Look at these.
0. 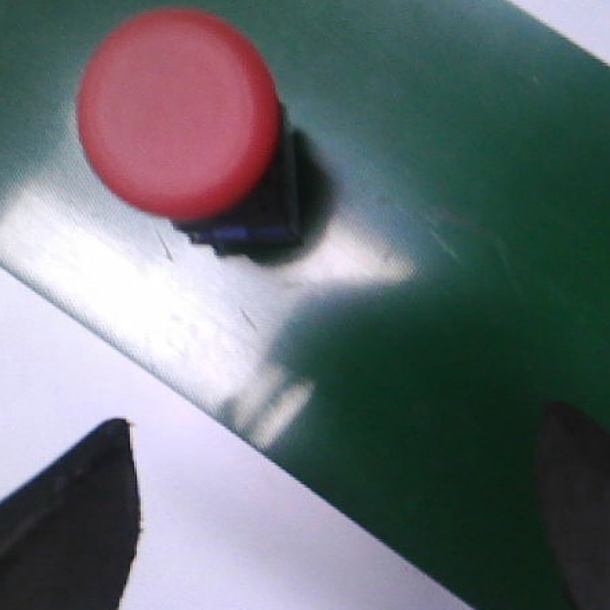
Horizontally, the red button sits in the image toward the left.
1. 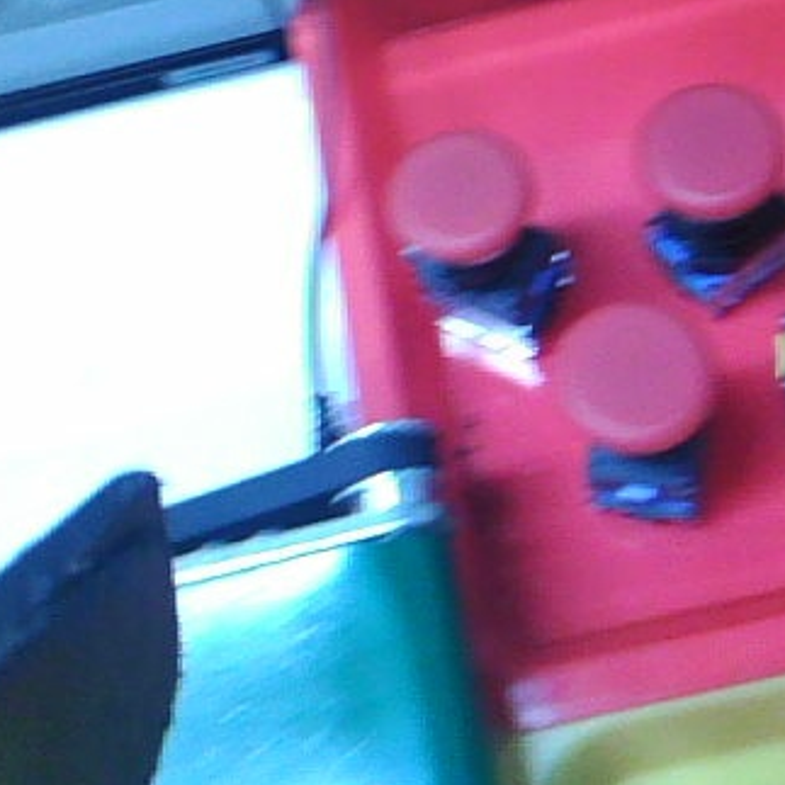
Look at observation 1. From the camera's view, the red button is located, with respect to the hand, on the right.
